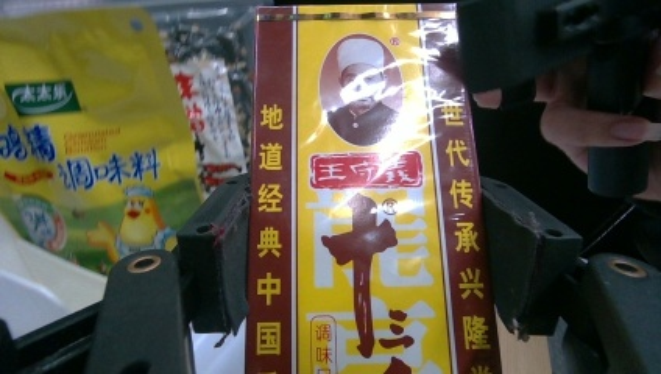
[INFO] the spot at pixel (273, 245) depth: 77 mm
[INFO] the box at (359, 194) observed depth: 79 mm
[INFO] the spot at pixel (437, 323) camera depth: 75 mm
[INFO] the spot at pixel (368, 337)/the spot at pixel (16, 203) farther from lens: The spot at pixel (16, 203)
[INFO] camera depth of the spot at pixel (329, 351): 72 mm
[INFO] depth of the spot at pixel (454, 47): 88 mm
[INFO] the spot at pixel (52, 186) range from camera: 213 mm
